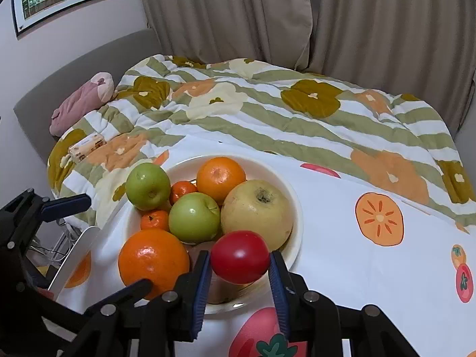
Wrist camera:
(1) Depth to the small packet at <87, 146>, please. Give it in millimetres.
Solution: It's roughly 625 millimetres from the lens.
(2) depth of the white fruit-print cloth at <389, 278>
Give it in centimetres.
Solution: I'd say 17.9 centimetres.
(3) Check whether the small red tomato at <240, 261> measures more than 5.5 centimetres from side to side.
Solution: No
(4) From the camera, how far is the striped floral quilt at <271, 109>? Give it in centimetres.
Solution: The camera is 71.1 centimetres from the striped floral quilt at <271, 109>.
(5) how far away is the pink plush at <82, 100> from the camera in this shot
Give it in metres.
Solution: 0.668 metres or so.
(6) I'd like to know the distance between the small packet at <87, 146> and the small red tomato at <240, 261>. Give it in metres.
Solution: It comes to 0.820 metres.
